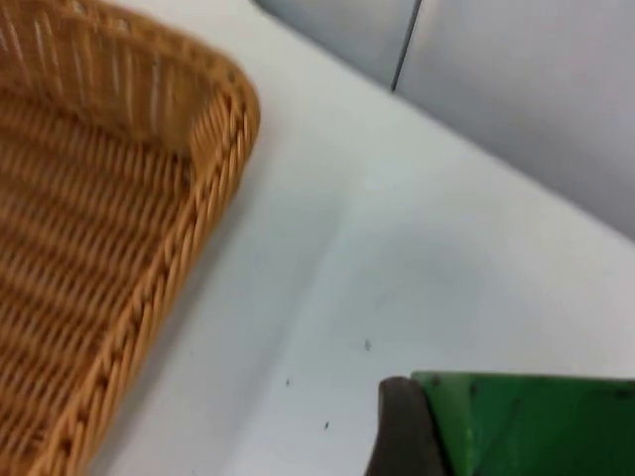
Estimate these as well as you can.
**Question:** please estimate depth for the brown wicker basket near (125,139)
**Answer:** 321 mm

